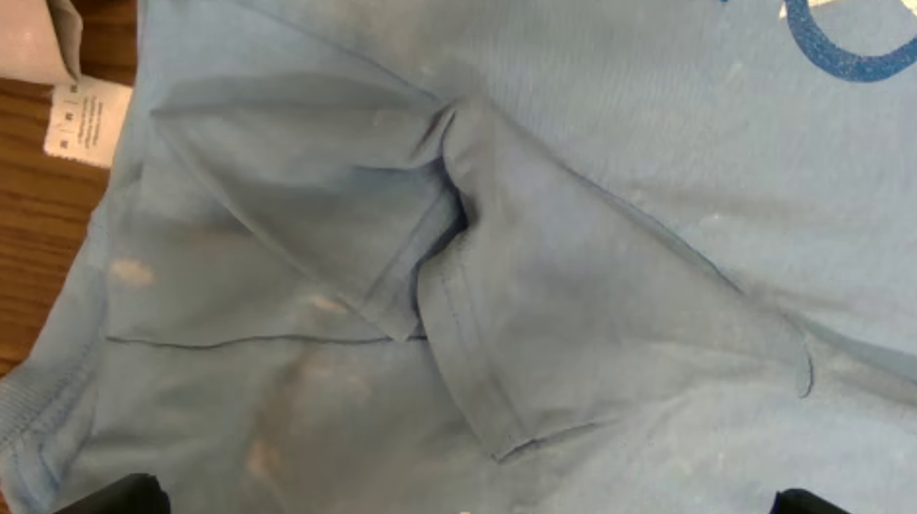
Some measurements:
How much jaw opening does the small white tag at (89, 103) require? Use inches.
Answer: 0.9 inches
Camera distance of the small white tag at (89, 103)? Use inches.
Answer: 7.7 inches
